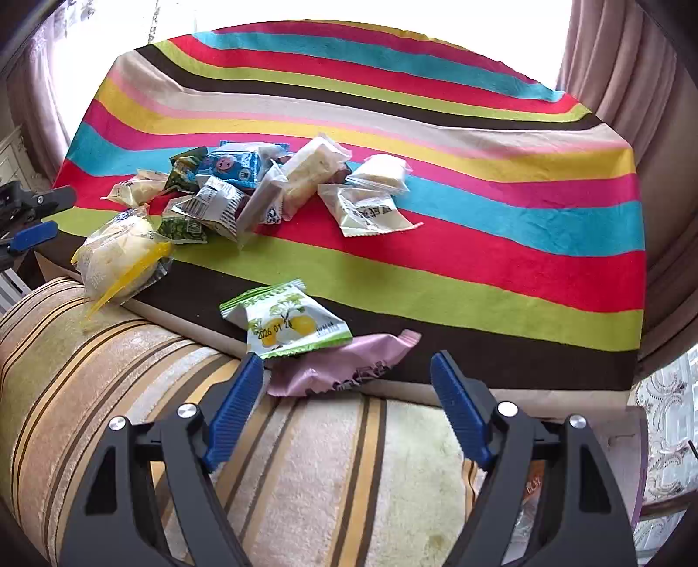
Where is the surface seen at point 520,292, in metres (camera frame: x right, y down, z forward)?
(0.154, 0.005, 0.206)

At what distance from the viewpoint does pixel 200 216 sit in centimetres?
18.0

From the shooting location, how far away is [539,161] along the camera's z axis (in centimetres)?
26.9

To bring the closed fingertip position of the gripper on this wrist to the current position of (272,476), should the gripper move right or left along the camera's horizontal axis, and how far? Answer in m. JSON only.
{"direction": "left", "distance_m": 0.033}

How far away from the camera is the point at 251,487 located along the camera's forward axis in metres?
0.080

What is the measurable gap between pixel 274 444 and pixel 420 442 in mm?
76

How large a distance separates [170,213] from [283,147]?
0.440 feet

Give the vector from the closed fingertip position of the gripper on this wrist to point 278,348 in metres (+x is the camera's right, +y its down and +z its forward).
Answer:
(-0.038, -0.004, 0.007)

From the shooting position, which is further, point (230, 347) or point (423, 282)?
point (423, 282)

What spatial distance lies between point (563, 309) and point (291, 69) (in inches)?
22.75

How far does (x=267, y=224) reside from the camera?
0.214 m

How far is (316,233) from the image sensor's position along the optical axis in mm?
215

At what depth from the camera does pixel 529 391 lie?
0.516 feet

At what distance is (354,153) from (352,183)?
10.6cm

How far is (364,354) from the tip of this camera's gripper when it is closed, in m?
0.013

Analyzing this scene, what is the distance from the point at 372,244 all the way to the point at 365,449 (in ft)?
0.498

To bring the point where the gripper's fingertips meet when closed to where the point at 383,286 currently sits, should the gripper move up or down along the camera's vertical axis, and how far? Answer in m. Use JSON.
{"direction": "up", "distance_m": 0.037}

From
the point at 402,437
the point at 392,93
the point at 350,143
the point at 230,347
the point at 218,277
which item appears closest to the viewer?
the point at 402,437

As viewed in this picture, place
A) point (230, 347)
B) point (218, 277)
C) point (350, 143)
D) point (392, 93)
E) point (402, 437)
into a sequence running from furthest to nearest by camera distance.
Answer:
point (392, 93) > point (350, 143) > point (218, 277) > point (230, 347) > point (402, 437)

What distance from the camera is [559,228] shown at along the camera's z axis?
24.5cm

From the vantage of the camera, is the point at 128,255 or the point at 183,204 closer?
the point at 128,255

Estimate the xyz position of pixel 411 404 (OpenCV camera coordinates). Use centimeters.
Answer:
(3.9, 7.2, 15.2)

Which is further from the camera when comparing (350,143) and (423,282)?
(350,143)

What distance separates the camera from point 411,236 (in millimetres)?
225

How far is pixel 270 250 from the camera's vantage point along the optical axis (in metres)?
0.202

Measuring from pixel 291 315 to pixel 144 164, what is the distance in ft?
1.103

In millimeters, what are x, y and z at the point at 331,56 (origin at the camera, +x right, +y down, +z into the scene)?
(-35, -469, 397)
